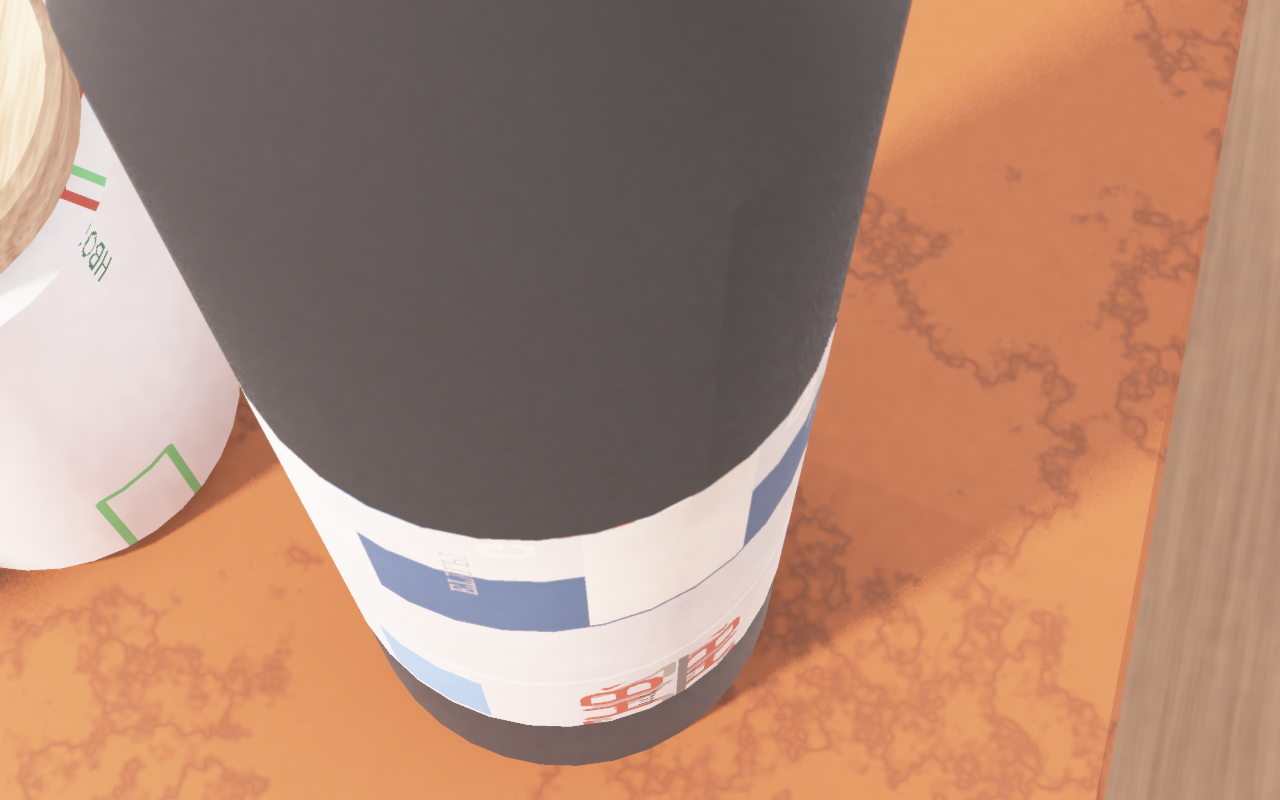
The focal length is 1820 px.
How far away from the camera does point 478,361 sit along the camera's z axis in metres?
0.181

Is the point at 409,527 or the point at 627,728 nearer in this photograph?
the point at 409,527

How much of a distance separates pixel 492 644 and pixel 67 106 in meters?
0.110

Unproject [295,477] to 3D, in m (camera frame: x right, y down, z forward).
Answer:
(-0.049, 0.011, 0.258)

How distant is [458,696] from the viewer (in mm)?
336

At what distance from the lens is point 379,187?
15.8 cm

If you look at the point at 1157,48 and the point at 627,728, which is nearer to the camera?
the point at 627,728

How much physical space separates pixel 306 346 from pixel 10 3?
0.139m

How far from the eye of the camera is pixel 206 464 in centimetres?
39.3

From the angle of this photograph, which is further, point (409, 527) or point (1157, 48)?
point (1157, 48)

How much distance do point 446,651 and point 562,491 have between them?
92mm

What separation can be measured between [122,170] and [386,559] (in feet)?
0.320

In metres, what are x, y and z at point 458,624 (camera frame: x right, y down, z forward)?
(-0.028, 0.035, 0.280)

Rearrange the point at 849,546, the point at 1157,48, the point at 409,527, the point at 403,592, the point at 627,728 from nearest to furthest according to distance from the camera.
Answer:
the point at 409,527 < the point at 403,592 < the point at 627,728 < the point at 849,546 < the point at 1157,48

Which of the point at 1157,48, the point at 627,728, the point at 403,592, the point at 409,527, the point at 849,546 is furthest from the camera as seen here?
the point at 1157,48

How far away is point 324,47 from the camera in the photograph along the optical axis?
5.90 inches

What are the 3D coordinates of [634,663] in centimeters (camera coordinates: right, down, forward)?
(-0.1, 4.4, 30.7)

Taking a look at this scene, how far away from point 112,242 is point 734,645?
5.35 inches

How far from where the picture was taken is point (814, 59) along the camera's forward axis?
164 millimetres

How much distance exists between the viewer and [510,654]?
0.957ft

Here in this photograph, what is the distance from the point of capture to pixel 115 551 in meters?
0.390

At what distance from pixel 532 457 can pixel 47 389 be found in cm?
14.5

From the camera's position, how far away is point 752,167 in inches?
6.49
